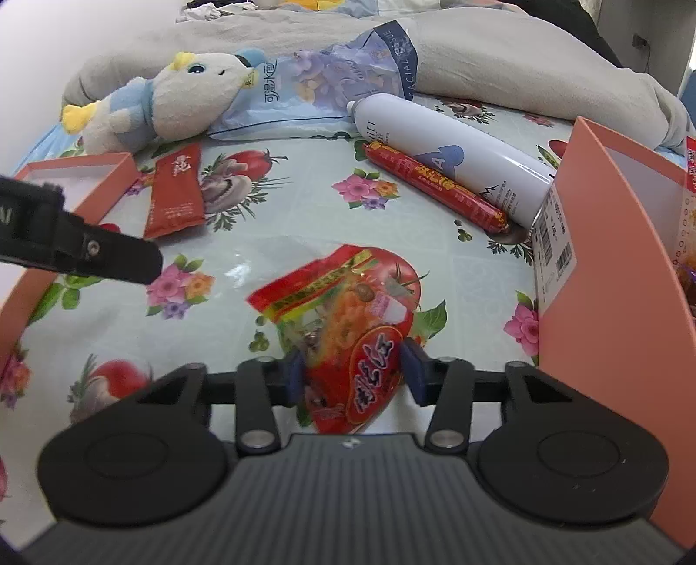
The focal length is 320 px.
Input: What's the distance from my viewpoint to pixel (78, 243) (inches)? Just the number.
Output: 2.9
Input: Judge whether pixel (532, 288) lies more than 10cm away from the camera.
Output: Yep
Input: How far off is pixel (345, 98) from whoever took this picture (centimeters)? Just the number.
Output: 33.4
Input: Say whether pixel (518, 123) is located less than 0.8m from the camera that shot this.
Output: Yep
